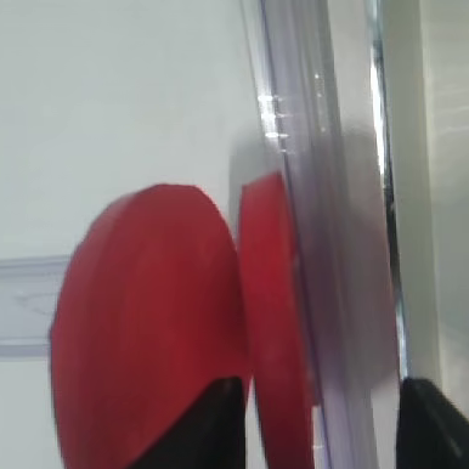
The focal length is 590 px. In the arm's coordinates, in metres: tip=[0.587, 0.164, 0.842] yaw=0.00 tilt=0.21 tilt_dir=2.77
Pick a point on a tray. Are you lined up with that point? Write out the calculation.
Tray: pixel (337, 317)
Where the gripper would land: (321, 401)
Error right in the picture ~ -0.006 m (measured in the arm's xy plane; from this camera angle, the point appears right of the landing spot)
Error up in the picture ~ -0.005 m (measured in the arm's xy plane; from this camera angle, the point appears above the landing spot)
Picture right, in the arm's axes = (cos(yaw), sin(yaw)) = (cos(0.00), sin(0.00)) = (1.000, 0.000)
Picture up, in the arm's axes = (-sin(yaw), cos(yaw)) = (0.000, 1.000)
Move = error right * picture right + error up * picture up = -0.006 * (1.000, 0.000) + (-0.005) * (0.000, 1.000) = (-0.006, -0.005) m
Target = tip + move = (0.587, 0.164) + (-0.006, -0.005) = (0.581, 0.159) m
Length of the move = sqrt((-0.006)**2 + (-0.005)**2) = 0.008 m
Lined up (within 0.02 m)? 0.008 < 0.02, so yes
